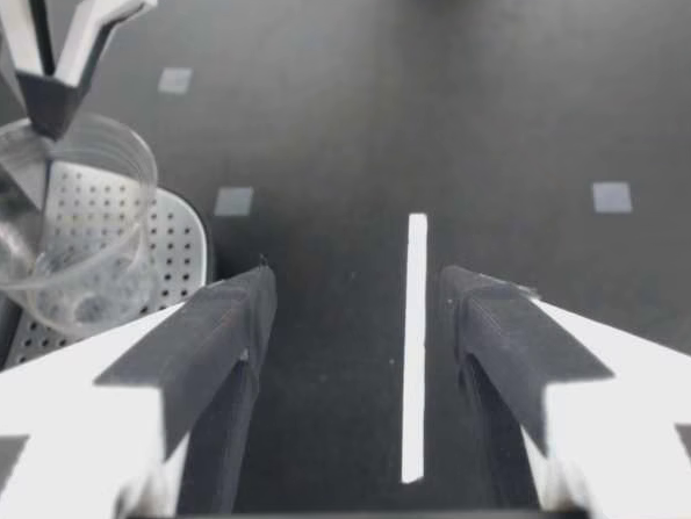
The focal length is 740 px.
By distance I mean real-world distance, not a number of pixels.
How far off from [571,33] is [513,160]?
10.3 centimetres

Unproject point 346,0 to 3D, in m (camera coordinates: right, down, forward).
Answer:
(0.001, -0.173, 0.493)

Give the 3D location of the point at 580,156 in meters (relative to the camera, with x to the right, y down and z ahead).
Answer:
(0.133, -0.059, 0.416)

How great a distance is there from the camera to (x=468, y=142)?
0.430m

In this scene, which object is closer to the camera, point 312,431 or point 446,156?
point 312,431

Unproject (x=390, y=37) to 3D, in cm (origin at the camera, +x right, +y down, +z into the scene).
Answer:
(2.9, -14.3, 47.3)

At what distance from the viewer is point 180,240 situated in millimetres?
385

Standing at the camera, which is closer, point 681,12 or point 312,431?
point 312,431

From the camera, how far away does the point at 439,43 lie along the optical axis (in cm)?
46.6

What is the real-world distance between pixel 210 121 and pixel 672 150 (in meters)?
0.273

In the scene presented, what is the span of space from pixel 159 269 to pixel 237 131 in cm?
11.6

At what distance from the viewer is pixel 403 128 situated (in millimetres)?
440

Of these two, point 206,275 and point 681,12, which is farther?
point 681,12

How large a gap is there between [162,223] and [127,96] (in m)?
0.129

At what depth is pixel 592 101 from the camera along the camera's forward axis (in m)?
0.432

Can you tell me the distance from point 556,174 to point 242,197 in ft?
0.590

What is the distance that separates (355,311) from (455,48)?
7.40 inches

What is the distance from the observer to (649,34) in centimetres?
44.9

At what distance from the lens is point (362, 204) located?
41.9 centimetres

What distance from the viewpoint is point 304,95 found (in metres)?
0.460

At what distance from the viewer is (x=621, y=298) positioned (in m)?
0.374
